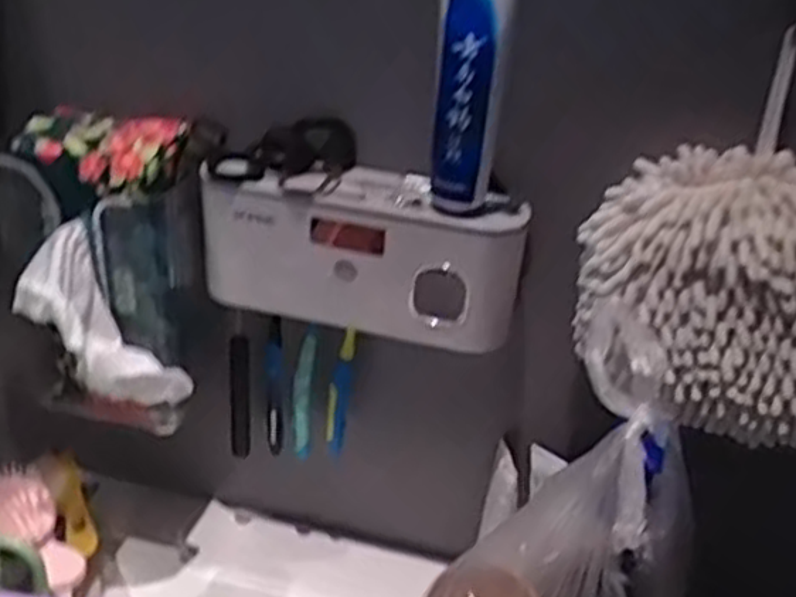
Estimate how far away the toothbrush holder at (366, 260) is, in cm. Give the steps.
Edges: (201, 213), (521, 275)
Physical size: about 21.8 cm
Apparent size = sqrt((521 - 201)^2 + (275 - 213)^2) = 326 px
Focal length: about 920 px
Depth = focal length * physical size / apparent size = 920 * 21.8 / 326 = 61.5 cm
